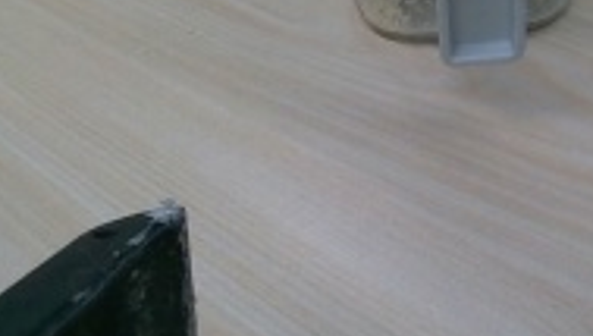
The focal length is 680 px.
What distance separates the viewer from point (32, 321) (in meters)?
0.069

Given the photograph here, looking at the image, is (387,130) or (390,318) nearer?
(390,318)

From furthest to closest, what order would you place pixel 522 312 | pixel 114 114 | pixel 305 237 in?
pixel 114 114 → pixel 305 237 → pixel 522 312

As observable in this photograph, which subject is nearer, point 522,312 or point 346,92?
point 522,312

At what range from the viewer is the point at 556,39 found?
8.22 inches

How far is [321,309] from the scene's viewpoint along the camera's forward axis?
16.2 centimetres

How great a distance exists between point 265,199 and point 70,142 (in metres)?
0.066

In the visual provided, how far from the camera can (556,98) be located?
7.53 inches

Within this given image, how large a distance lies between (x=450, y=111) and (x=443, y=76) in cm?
1.5

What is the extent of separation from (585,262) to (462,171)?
4.2 cm

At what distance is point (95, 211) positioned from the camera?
0.197 metres

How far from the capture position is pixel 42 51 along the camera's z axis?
25.3 centimetres

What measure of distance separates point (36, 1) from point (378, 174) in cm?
15.8

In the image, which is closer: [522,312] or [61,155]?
[522,312]

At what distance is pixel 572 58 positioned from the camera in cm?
20.1

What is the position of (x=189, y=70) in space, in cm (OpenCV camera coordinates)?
(-3.3, -3.1, 23.2)

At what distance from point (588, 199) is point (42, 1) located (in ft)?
0.687

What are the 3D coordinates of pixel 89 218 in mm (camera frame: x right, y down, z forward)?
(-53, 13, 195)

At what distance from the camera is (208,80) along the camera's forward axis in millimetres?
227

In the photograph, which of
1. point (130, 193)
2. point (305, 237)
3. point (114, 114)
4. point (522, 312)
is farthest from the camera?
point (114, 114)

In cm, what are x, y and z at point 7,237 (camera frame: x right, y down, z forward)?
(-7.3, 1.8, 19.7)

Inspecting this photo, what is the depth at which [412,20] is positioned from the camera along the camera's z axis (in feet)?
0.698

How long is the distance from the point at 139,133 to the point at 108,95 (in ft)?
0.074
